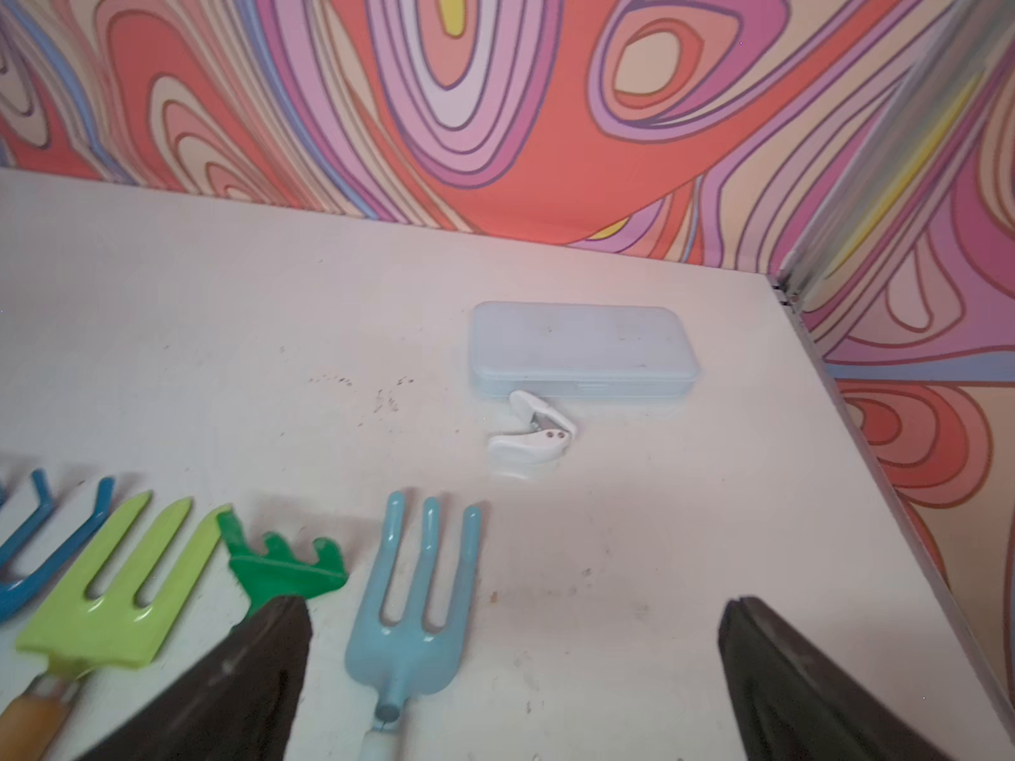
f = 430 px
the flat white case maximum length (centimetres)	20.5
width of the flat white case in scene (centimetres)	8.7
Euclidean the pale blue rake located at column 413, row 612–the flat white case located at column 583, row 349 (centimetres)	23.1
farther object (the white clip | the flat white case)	flat white case
